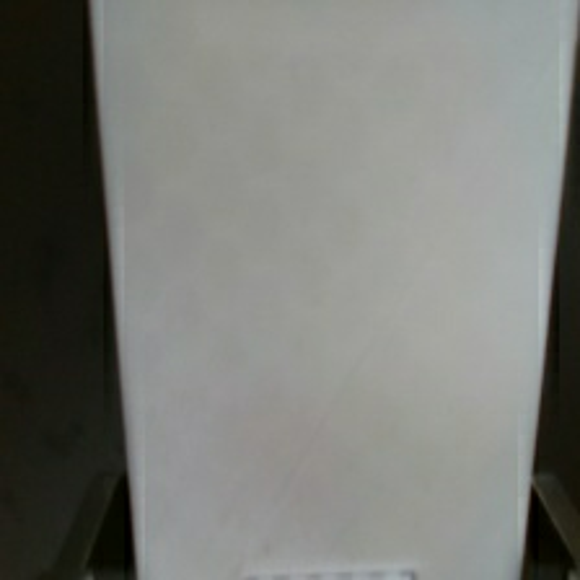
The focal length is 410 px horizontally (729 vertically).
What's the z-distance of point (78, 231) from the camera? Round it. 8 in
What's the z-distance of point (40, 133) from the camera? Round it. 8 in
What's the z-distance of point (3, 475) from the camera? Round it. 9 in
What's the z-distance of point (63, 192) from the camera? Round it. 8 in
What's the z-distance of point (63, 55) from the camera? Round it. 8 in
